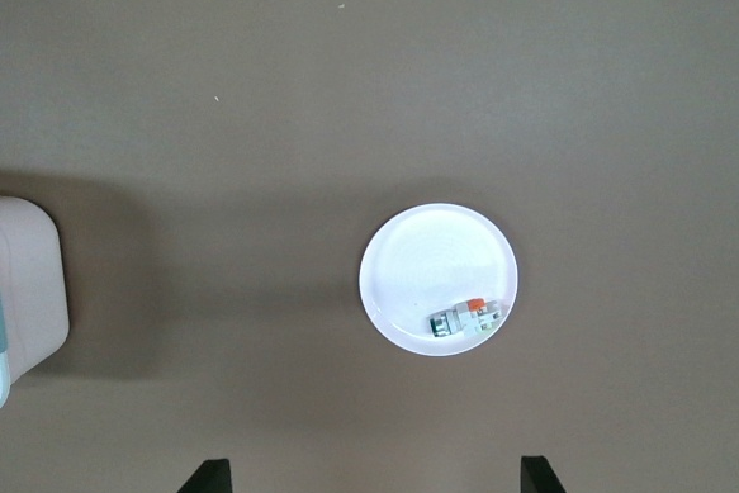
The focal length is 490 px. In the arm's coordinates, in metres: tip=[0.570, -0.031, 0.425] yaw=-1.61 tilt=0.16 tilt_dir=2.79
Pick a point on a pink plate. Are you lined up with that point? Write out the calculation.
Pink plate: at (418, 262)
Going straight down, the gripper lands at: (413, 241)
Offset right in the picture ~ 0.007 m
Offset up in the picture ~ -0.026 m
Picture right, in the arm's axes = (cos(yaw), sin(yaw)) = (cos(-1.61), sin(-1.61)) = (-0.039, -0.999)
Picture up, in the arm's axes = (-sin(yaw), cos(yaw)) = (0.999, -0.039)
Move = offset right * picture right + offset up * picture up = 0.007 * (-0.039, -0.999) + (-0.026) * (0.999, -0.039) = (-0.026, -0.006) m
New position = tip + move = (0.570, -0.031) + (-0.026, -0.006) = (0.544, -0.037) m
Length of the move = sqrt((-0.026)**2 + (-0.006)**2) = 0.027 m
Lined up (within 0.02 m)? 0.027 >= 0.02, so no
